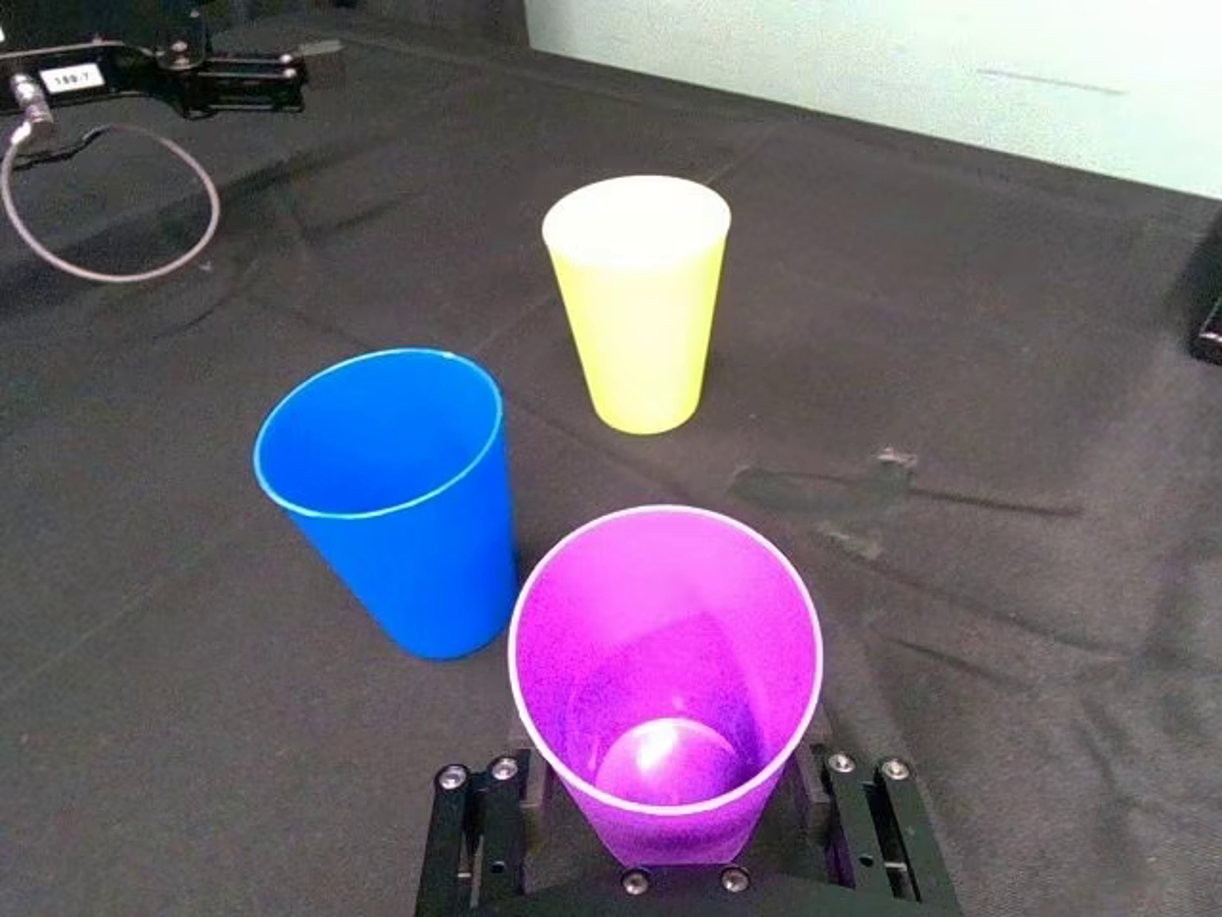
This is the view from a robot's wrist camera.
Edge to edge, how wide is the yellow-green cup at [634, 306]? A rough figure will do. Answer: The yellow-green cup at [634, 306]: about 6 cm.
Give me a length estimate for the yellow-green cup at [634, 306]. A rough figure will do. Answer: Looks like 9 cm.
I want to know how far the yellow-green cup at [634, 306] is from the camera. A rough figure will do. Answer: I'd say 25 cm.
Roughly how far is the purple cup at [667, 671] from the yellow-green cup at [634, 306] in the actual scene? A rough figure will do. Answer: They're about 12 cm apart.
